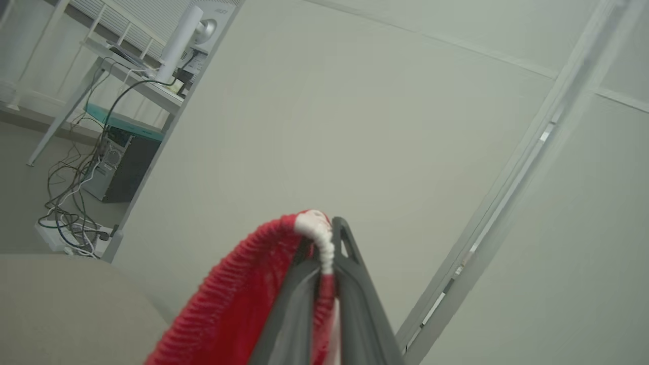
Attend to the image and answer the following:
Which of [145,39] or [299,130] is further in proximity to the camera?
[145,39]

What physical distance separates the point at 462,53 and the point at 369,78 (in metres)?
0.225

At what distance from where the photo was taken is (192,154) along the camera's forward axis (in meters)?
0.837

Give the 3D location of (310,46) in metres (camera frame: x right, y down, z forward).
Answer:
(-0.039, -0.455, 0.726)

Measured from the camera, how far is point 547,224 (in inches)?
19.37

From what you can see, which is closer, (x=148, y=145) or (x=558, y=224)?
(x=558, y=224)

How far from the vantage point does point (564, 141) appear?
0.499m

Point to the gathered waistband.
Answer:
[316, 228]

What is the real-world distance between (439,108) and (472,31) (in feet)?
0.672

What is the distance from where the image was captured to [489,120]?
552mm

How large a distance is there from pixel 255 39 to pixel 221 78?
0.548 ft

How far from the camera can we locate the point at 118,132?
1.313 m

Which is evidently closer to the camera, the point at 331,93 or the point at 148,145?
the point at 331,93

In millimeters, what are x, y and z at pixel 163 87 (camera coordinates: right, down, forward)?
(-627, -451, 966)

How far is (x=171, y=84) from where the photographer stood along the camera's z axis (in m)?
0.979

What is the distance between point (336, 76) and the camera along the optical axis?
688 mm

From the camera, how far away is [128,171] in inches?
55.44

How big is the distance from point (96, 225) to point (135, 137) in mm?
489
